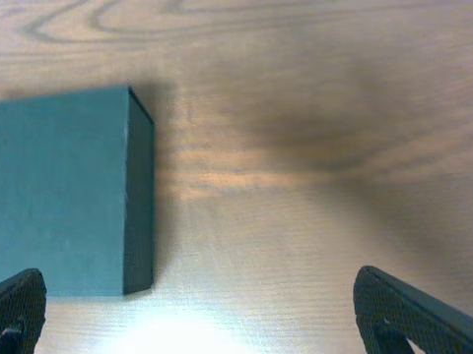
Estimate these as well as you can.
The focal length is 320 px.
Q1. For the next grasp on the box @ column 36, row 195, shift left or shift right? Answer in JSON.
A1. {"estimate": "left"}

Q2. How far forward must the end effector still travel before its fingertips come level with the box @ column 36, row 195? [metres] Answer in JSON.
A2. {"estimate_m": 0.167}

